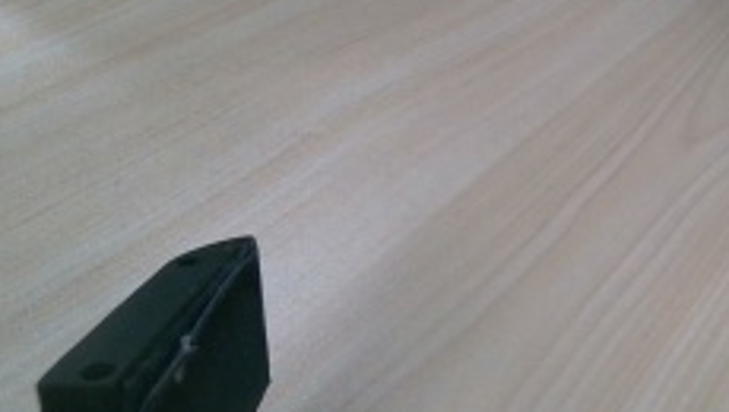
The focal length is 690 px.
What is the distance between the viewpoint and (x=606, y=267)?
0.18 metres

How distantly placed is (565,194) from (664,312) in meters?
0.04

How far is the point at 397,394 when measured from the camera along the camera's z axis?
15.1cm

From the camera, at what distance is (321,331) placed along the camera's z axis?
155 millimetres

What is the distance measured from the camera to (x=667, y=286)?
0.604 ft

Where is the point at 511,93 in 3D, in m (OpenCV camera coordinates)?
(0.047, -0.035, 0.214)

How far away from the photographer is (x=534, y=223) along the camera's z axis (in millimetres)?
186

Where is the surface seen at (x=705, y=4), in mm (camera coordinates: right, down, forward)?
(142, -84, 272)

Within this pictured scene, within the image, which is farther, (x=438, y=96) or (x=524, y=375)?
(x=438, y=96)

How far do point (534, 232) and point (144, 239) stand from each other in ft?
0.32

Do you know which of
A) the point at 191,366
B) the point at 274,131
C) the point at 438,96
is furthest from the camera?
the point at 438,96

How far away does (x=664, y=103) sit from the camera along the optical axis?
0.23 m

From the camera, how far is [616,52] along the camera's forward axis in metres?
0.24

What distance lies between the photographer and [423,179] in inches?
7.33

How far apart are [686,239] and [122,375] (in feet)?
0.58

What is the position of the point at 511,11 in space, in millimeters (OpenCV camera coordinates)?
(52, -68, 237)

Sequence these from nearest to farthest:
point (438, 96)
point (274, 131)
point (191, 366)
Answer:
point (191, 366) → point (274, 131) → point (438, 96)

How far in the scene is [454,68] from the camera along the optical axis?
0.21 metres

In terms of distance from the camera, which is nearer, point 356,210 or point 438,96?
point 356,210

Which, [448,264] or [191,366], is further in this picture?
[448,264]

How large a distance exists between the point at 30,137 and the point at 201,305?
0.10 meters

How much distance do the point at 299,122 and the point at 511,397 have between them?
9.0 cm

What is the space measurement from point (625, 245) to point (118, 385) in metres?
0.16
